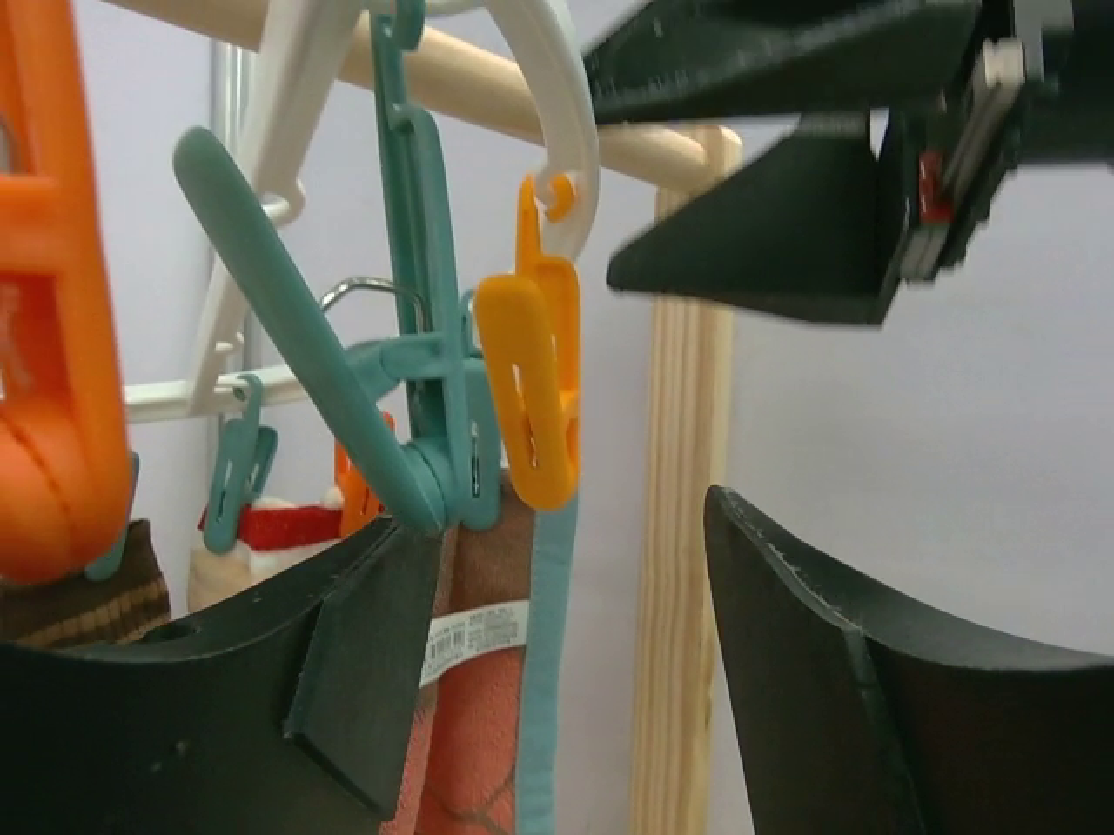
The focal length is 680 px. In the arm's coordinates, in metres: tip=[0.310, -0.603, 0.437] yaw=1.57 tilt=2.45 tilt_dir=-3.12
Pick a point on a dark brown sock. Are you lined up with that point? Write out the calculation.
Dark brown sock: at (67, 613)
Going straight down, the gripper lands at: (570, 506)
Gap right in the picture ≈ -0.206 m
Gap up in the picture ≈ 0.122 m, ignoring height (the point only appears below the landing spot because of the viewpoint)
Picture right, in the arm's axes = (cos(yaw), sin(yaw)) = (cos(1.57), sin(1.57)) = (0.001, 1.000)
Picture up, in the arm's axes = (-sin(yaw), cos(yaw)) = (-1.000, 0.001)
Move = gap right · picture right + gap up · picture up = -0.206 · (0.001, 1.000) + 0.122 · (-1.000, 0.001) = (-0.122, -0.206) m
Goal = tip + move = (0.310, -0.603) + (-0.122, -0.206) = (0.188, -0.809) m
Distance to move = √((-0.122)² + (-0.206)²) = 0.239 m
Lined up (within 0.02 m)? 0.239 ≥ 0.02, so no
